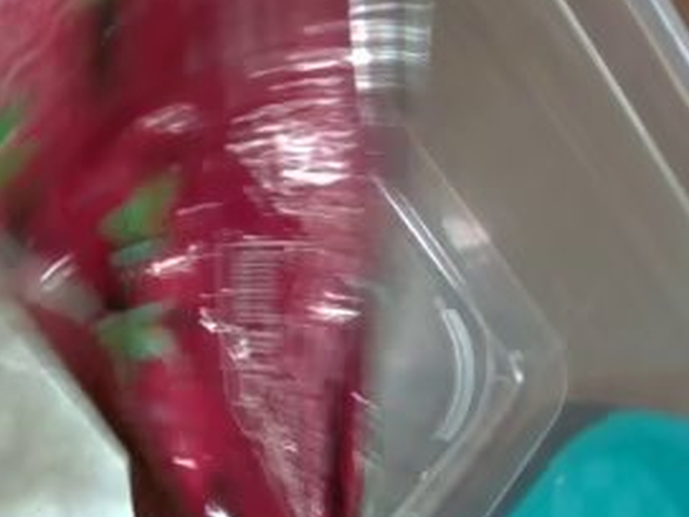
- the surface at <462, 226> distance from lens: 25.3 cm
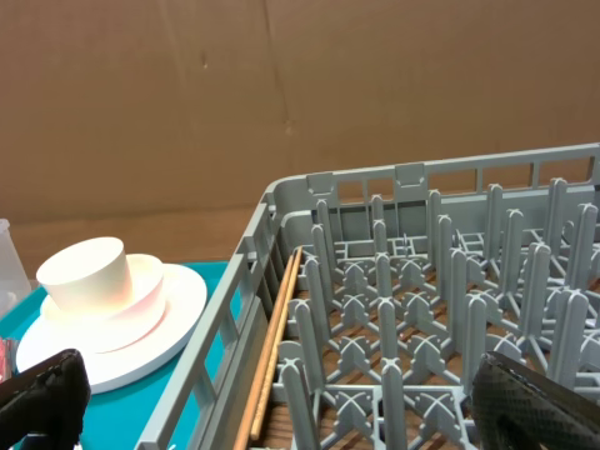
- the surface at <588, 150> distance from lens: 40.3 cm
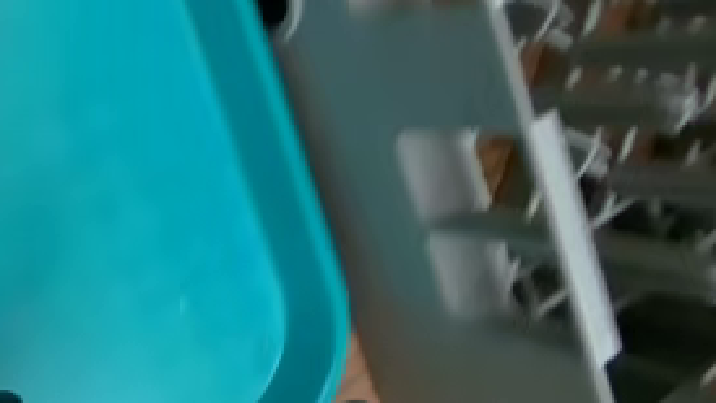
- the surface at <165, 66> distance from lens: 25.8 cm
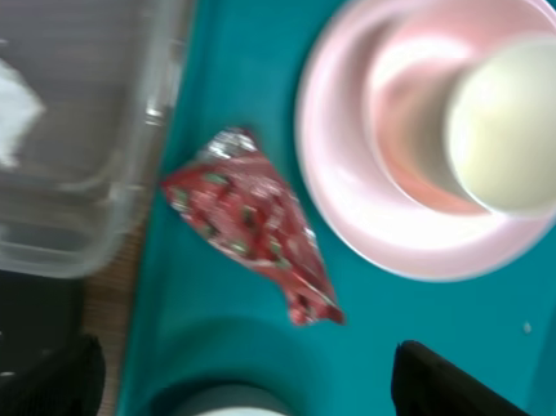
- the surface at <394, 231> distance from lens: 27.1 cm
